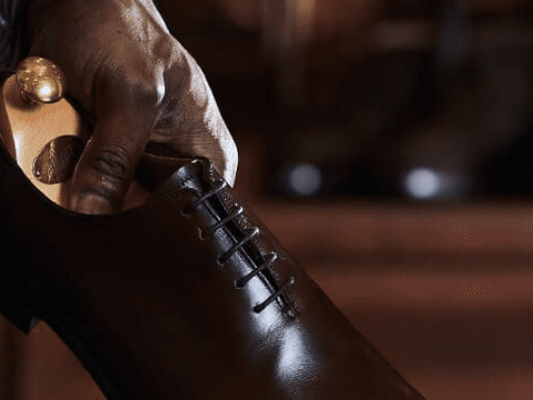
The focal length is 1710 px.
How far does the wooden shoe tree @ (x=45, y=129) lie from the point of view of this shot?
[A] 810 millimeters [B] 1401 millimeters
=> A
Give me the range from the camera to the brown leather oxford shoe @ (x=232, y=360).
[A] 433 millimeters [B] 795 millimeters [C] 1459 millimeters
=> B
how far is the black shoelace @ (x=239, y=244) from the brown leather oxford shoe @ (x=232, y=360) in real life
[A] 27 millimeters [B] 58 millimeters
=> B
